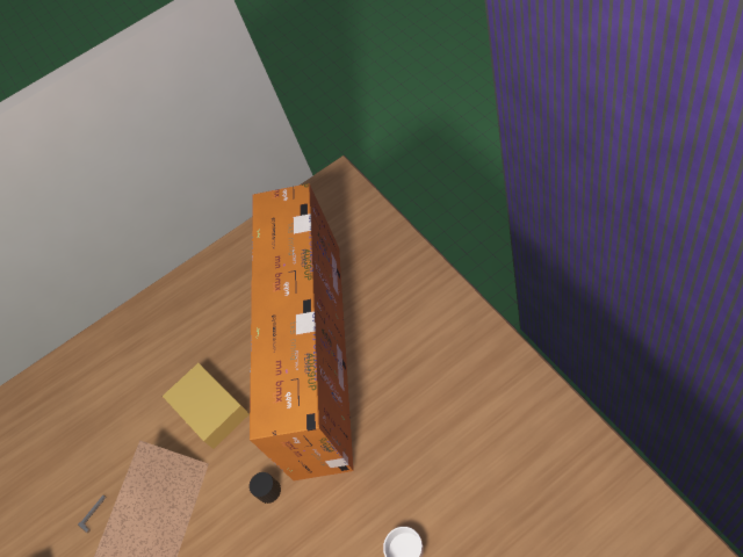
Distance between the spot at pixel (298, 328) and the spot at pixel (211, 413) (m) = 0.147
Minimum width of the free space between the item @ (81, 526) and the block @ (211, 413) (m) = 0.099
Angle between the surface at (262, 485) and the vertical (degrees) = 90
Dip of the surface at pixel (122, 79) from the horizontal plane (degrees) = 90
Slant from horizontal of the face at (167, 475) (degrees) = 44
